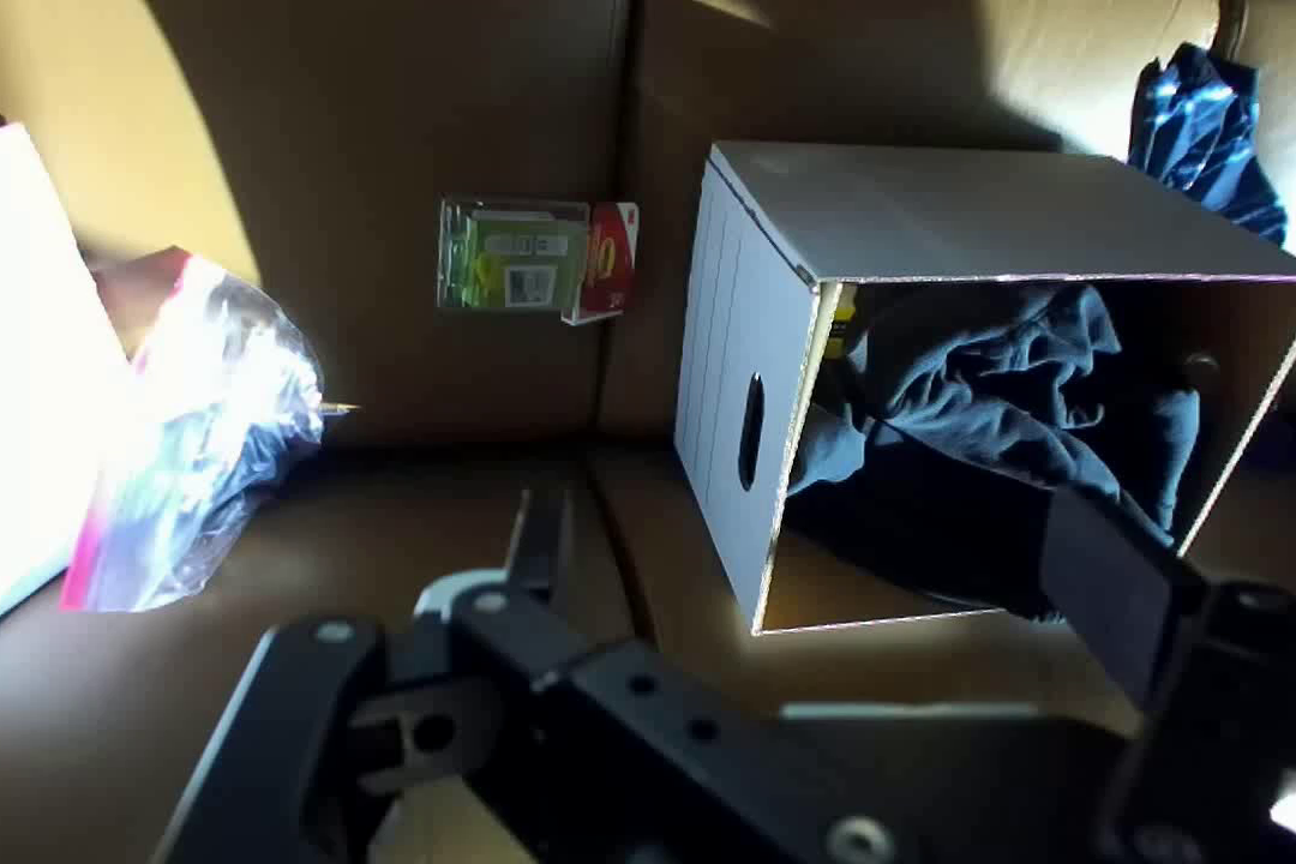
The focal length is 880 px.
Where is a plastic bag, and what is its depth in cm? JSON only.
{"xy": [226, 424], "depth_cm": 69.1}
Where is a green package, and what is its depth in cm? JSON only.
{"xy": [514, 241], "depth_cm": 72.2}
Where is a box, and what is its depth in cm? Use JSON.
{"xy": [828, 217], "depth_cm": 62.4}
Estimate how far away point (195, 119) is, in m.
0.626
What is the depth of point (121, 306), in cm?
67.4
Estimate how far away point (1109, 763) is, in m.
0.090
